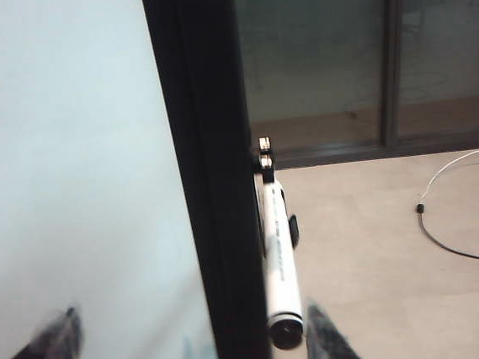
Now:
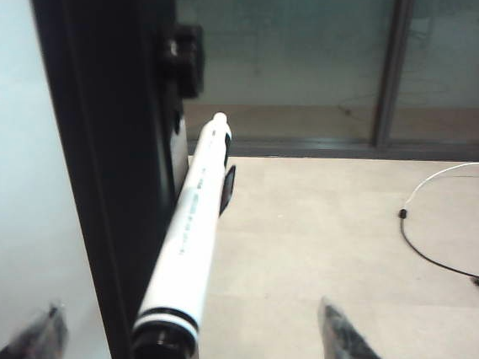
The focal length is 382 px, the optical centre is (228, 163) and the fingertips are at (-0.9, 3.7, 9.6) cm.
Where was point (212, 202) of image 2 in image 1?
[288, 243]
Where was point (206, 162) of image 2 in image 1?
[276, 215]
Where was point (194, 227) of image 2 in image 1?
[284, 262]
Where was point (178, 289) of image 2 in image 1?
[288, 301]
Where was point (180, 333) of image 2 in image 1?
[295, 324]
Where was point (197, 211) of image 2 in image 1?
[282, 252]
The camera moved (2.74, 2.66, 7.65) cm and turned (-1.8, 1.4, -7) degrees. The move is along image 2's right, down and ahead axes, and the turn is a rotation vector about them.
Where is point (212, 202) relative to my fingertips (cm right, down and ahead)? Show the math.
Same point in image 1: (288, 243)
Lens distortion: small
Corrected for the turn = (288, 243) rotated by (1.8, -1.4, 7) degrees = (269, 236)
Disparity in x = 269 - 212 = 57 px
Pixels from centre = 269 - 228 = 41 px
Depth = (focal length * move right - pixels from centre * move ahead) / disparity = (382 * 2.74 - 41 * 7.65) / 57 = (1046.68 - 313.65) / 57 = 733.03 / 57 = 12.9 cm
Right of the camera = (x - centre x) * depth / focal length = (212 - 228) * 12.9 / 382 = -0.5 cm
Down from the camera = (y - centre y) * depth / focal length = (202 - 163) * 12.9 / 382 = 1.3 cm
Offset = (right, down, depth) - fingertips = (-0.5, 1.3, 12.9) - (-0.9, 3.7, 9.6) = (0.4, -2.4, 3.3) cm
Between the fingers? no
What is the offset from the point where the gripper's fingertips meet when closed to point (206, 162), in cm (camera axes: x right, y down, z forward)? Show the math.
Same point in image 1: (276, 215)
Lens distortion: small
Corrected for the turn = (276, 215) rotated by (1.8, -1.4, 7) degrees = (260, 208)
Disparity in x = 260 - 206 = 54 px
Pixels from centre = 260 - 228 = 32 px
Depth = (focal length * move right - pixels from centre * move ahead) / disparity = (382 * 2.74 - 32 * 7.65) / 54 = (1046.68 - 244.8) / 54 = 801.88 / 54 = 14.8 cm
Right of the camera = (x - centre x) * depth / focal length = (206 - 228) * 14.8 / 382 = -0.9 cm
Down from the camera = (y - centre y) * depth / focal length = (162 - 163) * 14.8 / 382 = 0.0 cm
Offset = (right, down, depth) - fingertips = (-0.9, 0.0, 14.8) - (-0.9, 3.7, 9.6) = (0.0, -3.7, 5.2) cm
Between the fingers? no
